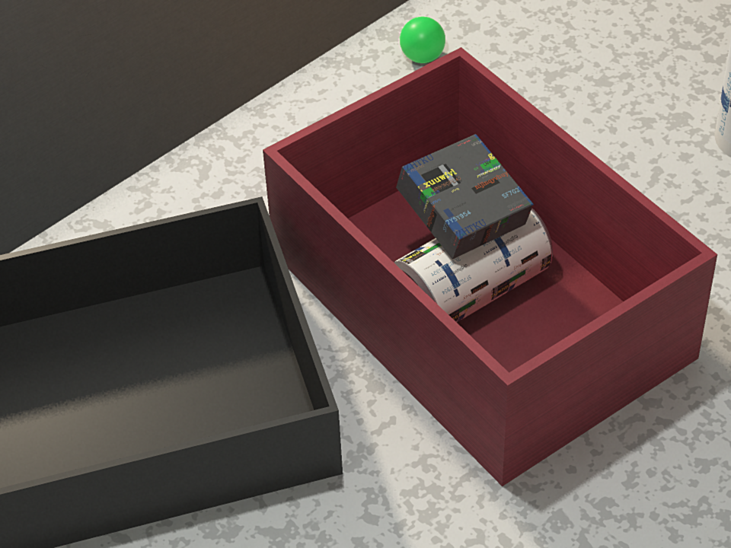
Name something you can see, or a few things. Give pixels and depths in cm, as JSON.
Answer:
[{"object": "box", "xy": [464, 195], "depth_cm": 130.8}]

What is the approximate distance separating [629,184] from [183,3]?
0.648 metres

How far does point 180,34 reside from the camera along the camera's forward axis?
1782 millimetres

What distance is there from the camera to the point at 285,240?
1378 millimetres

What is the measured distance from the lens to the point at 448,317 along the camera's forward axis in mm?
1203

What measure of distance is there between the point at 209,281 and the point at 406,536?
0.297 metres

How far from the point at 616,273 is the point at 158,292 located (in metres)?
0.373

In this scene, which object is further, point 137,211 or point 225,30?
point 225,30

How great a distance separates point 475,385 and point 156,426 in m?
0.257

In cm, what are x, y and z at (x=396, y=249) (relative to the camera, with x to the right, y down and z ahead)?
(2.6, -2.1, 141.1)

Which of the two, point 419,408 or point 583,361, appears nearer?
point 583,361

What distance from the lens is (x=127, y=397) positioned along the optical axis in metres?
1.312

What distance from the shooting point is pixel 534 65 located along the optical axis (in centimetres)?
156.7

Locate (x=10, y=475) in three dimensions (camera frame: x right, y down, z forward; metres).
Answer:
(-0.266, 0.151, 1.265)

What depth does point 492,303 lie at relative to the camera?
136.7 cm

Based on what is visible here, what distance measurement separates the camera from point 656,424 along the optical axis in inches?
50.54

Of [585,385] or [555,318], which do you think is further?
[555,318]

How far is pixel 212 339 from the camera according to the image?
1.350 metres
